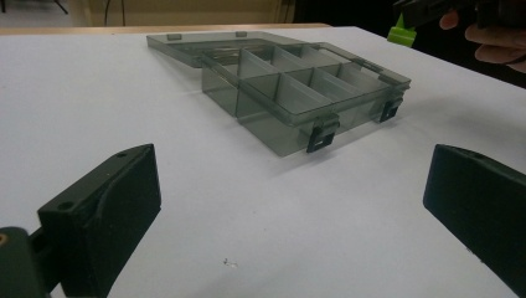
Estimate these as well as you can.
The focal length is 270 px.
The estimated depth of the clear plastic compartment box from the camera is 0.246 meters.
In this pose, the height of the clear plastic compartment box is 0.044 meters.
